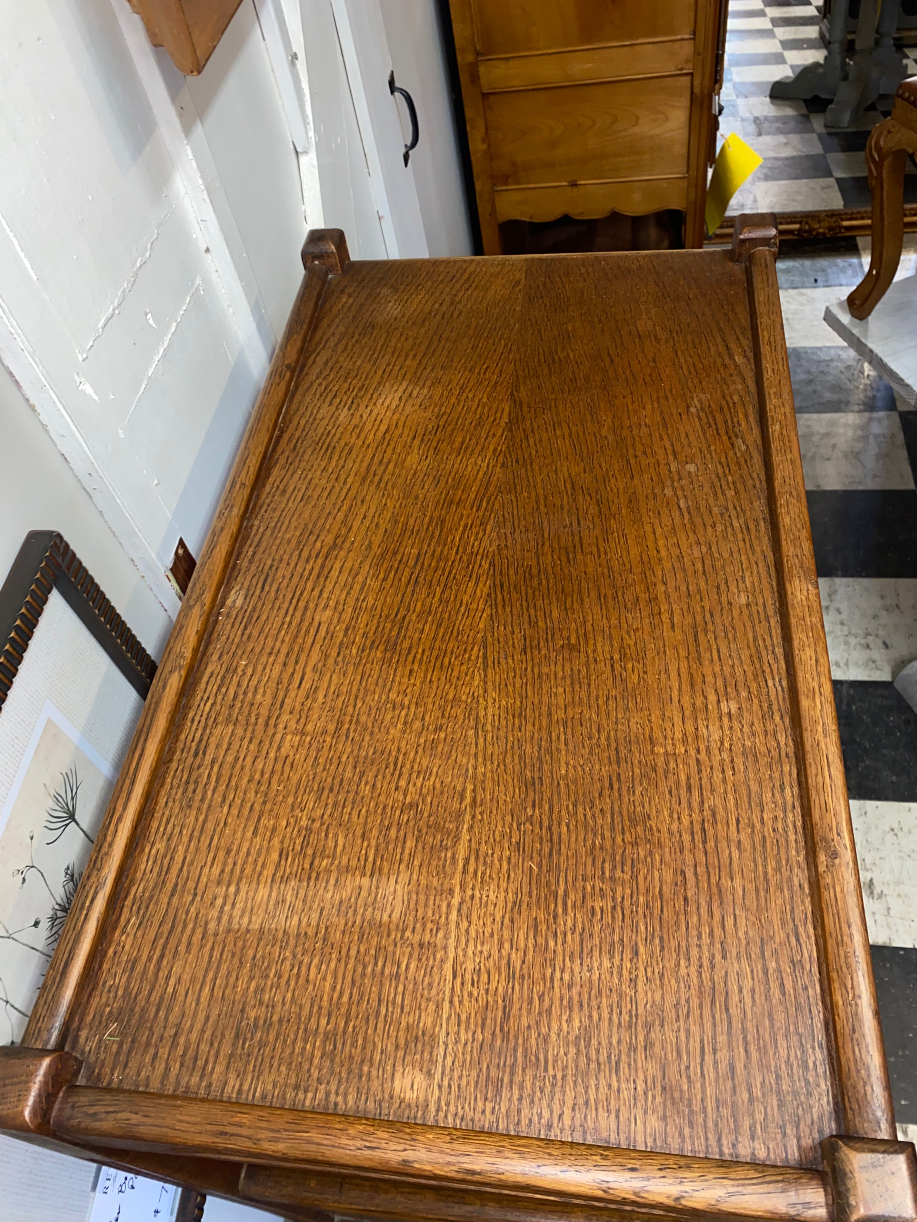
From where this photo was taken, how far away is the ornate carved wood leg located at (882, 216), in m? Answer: 1.741 m, roughly.
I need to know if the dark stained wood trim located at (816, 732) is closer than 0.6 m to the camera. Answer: no
